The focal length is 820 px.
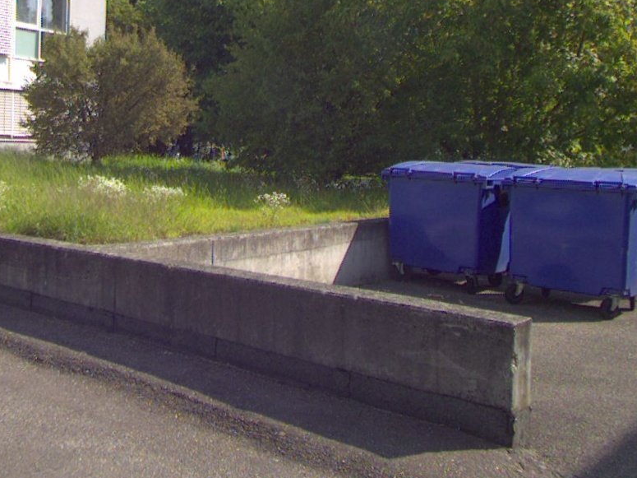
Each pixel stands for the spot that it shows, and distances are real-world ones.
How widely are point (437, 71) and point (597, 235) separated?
6288 millimetres

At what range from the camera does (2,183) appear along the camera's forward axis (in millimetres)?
8757

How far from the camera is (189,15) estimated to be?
101 feet

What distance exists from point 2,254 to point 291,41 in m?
9.16

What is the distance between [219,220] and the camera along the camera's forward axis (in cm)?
829

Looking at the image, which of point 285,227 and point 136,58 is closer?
point 285,227

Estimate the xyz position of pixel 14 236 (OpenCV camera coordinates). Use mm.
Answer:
(-2432, 9, 6313)

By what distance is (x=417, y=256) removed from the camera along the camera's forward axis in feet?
31.5

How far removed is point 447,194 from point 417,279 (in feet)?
3.38

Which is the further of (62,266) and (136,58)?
(136,58)

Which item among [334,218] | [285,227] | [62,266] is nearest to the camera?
[62,266]

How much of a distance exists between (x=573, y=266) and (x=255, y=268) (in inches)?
123

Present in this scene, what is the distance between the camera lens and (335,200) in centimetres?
1166

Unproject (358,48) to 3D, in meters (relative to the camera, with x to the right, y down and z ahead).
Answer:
(0.67, -3.08, 14.00)

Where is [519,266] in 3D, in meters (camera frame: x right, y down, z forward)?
(1.95, 0.24, 8.96)

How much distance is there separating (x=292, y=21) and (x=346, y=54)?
192cm

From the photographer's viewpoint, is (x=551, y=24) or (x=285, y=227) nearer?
(x=285, y=227)

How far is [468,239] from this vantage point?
9244 mm

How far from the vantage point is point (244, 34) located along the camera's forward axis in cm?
1517

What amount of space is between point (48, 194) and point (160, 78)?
9349mm

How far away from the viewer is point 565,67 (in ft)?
42.9

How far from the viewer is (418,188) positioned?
9513 mm

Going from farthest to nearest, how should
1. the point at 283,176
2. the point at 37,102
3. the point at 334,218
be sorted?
the point at 37,102
the point at 283,176
the point at 334,218
